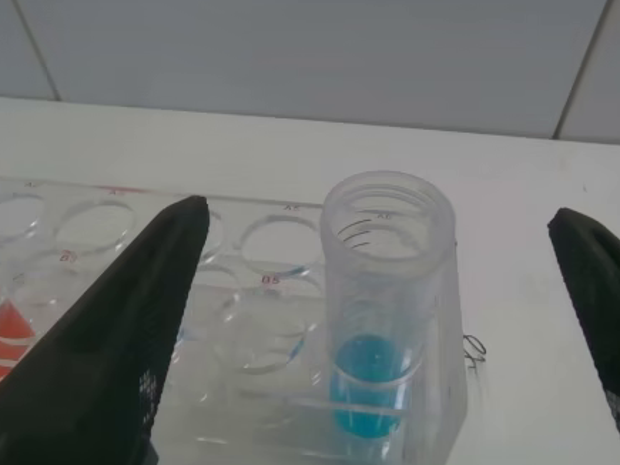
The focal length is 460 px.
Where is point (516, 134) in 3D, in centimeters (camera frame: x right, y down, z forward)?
(15.8, -7.5, 34.3)

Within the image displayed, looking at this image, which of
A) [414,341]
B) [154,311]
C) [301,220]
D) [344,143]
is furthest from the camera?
[344,143]

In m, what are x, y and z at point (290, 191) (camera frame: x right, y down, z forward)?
(-0.012, -0.026, 0.305)

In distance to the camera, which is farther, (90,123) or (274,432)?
(90,123)

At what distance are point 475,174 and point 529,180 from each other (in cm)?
3.7

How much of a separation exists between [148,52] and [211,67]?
0.048 m

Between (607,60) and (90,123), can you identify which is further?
(90,123)

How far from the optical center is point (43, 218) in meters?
0.187

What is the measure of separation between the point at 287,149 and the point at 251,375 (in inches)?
7.36

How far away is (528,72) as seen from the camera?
310 mm

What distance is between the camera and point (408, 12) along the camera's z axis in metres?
0.298

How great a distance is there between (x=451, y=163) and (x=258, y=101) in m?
0.155

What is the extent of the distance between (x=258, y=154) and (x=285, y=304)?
149 mm

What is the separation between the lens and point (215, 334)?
0.692ft

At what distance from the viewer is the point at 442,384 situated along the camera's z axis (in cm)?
20.3

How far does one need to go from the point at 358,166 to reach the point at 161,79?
0.170 meters

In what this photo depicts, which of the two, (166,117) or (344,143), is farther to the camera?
(166,117)

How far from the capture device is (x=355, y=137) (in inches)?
13.75

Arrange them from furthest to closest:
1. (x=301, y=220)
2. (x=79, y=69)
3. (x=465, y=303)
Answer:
(x=79, y=69) > (x=301, y=220) > (x=465, y=303)

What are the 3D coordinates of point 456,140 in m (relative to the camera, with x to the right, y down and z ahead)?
(0.111, -0.069, 0.342)

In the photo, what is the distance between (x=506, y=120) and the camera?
33.7cm

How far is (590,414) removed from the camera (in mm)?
190

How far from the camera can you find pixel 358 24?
31.1cm
